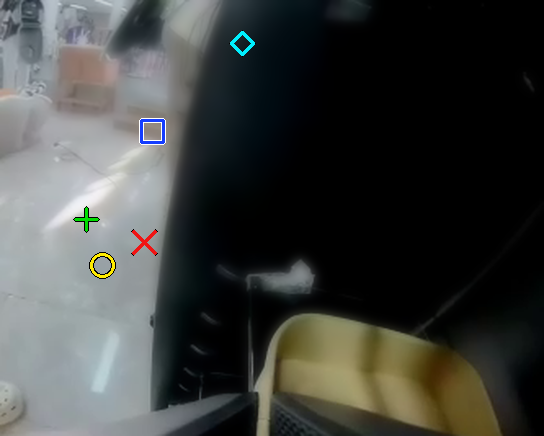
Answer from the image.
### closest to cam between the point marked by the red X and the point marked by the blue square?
the point marked by the red X

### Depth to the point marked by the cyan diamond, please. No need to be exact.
about 13 cm

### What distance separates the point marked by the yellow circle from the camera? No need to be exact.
about 86 cm

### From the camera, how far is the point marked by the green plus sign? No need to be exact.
about 103 cm

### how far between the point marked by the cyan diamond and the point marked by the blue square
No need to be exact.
about 247 cm

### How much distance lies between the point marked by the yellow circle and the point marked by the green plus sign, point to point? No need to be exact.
about 33 cm

